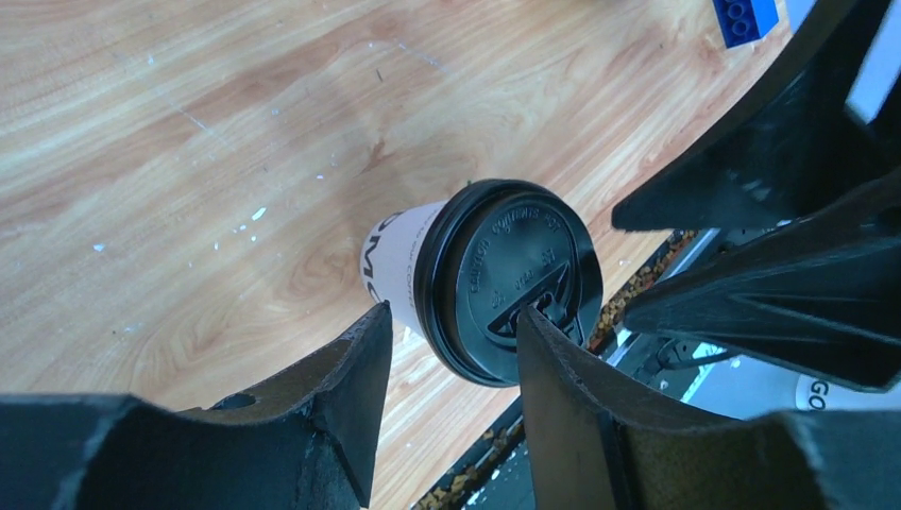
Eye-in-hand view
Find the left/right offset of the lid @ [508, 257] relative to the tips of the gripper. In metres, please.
With respect to the gripper tips, the lateral displacement of the lid @ [508, 257] is 0.020m right.
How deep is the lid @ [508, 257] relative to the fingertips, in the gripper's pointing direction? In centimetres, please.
In the gripper's forward direction, the gap from the tips to the lid @ [508, 257] measures 3.2cm.
